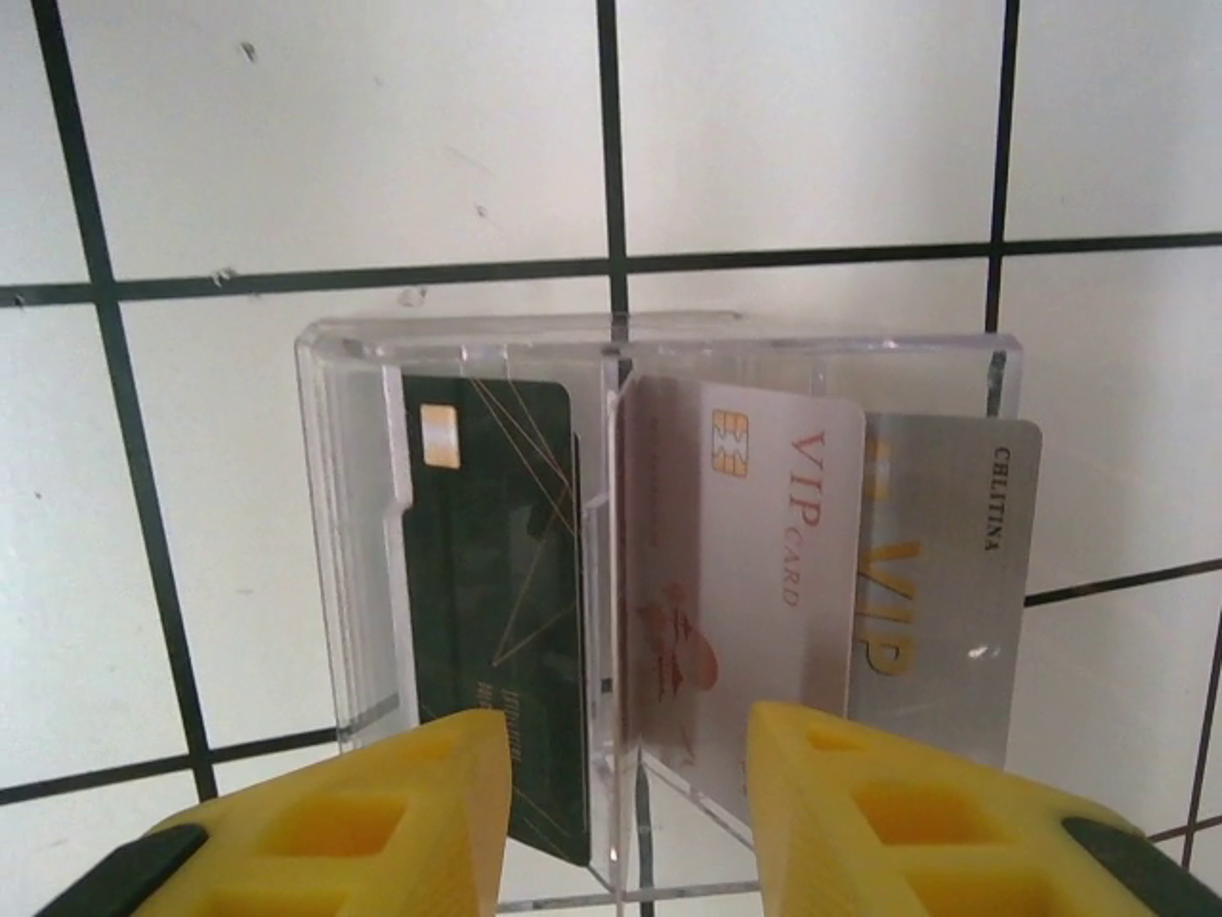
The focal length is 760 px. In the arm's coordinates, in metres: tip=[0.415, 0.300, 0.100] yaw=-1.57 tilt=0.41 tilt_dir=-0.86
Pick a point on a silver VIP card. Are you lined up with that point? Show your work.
Silver VIP card: pixel (946, 574)
Going straight down, the gripper lands at: (552, 624)
Offset right in the image: about 0.067 m
Offset up in the image: about 0.006 m
Image right, in the arm's axes = (cos(yaw), sin(yaw)) = (cos(-1.57), sin(-1.57)) = (0.001, -1.000)
Image up, in the arm's axes = (-sin(yaw), cos(yaw)) = (1.000, 0.001)
Move = offset right * image right + offset up * image up = 0.067 * (0.001, -1.000) + 0.006 * (1.000, 0.001) = (0.006, -0.067) m
New position = tip + move = (0.415, 0.300) + (0.006, -0.067) = (0.421, 0.233) m
Distance to move = sqrt(0.006^2 + (-0.067)^2) = 0.067 m
Lined up (within 0.02 m)? 0.067 >= 0.02, so no
